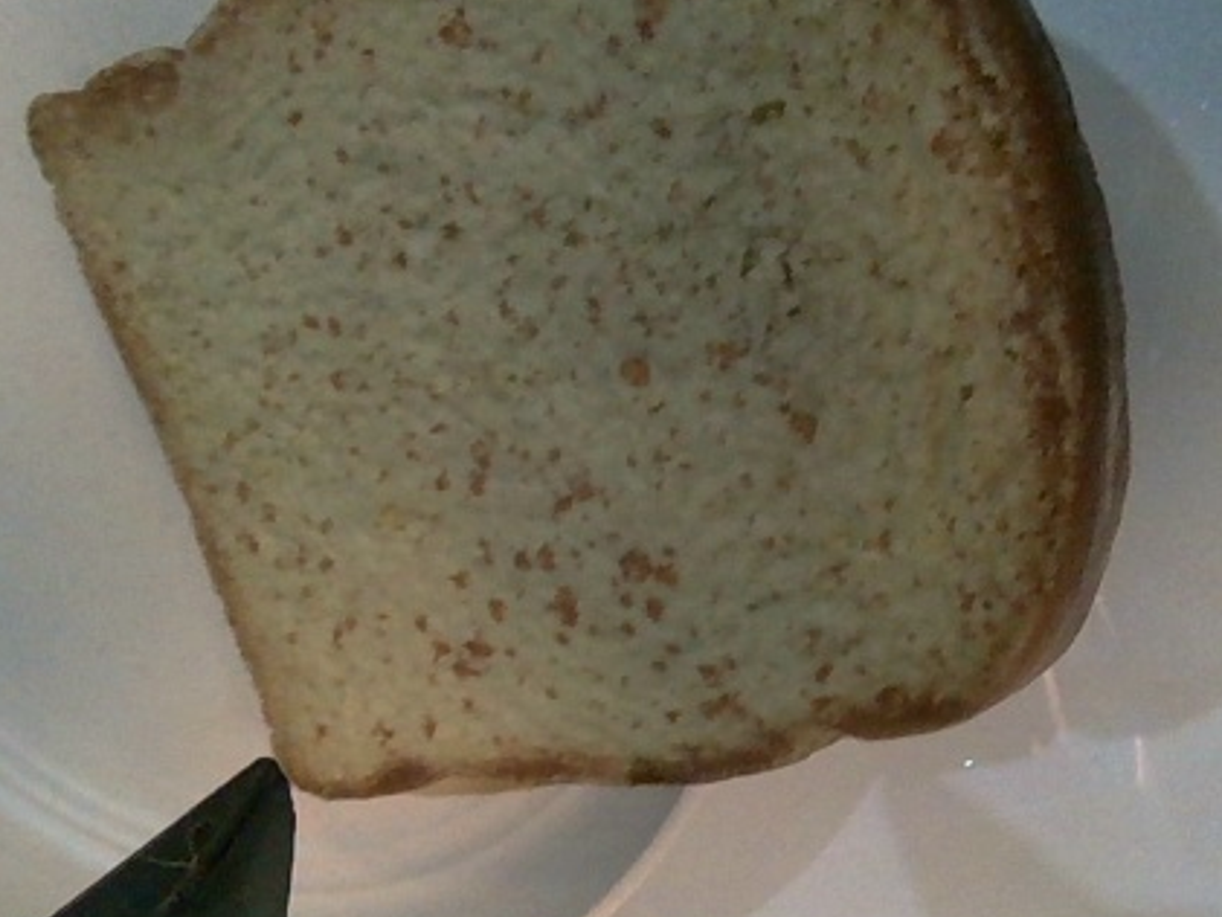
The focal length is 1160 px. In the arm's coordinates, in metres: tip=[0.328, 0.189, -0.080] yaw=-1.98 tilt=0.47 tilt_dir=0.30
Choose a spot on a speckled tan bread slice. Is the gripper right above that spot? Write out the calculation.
Speckled tan bread slice: pixel (616, 335)
Spot straight below the gripper: (821, 715)
Error right in the image ≈ -0.025 m
Error up in the image ≈ 0.040 m
Image right, in the arm's axes = (cos(yaw), sin(yaw)) = (cos(-1.98), sin(-1.98)) = (-0.398, -0.917)
Image up, in the arm's axes = (-sin(yaw), cos(yaw)) = (0.917, -0.398)
Move = error right × image right + error up × image up = -0.025 × (-0.398, -0.917) + 0.040 × (0.917, -0.398) = (0.047, 0.007) m
Goal = tip + move = (0.328, 0.189) + (0.047, 0.007) = (0.375, 0.196) m
Distance to move = √(0.047² + 0.007²) = 0.048 m
Lined up (within 0.02 m)? 0.048 ≥ 0.02, so no
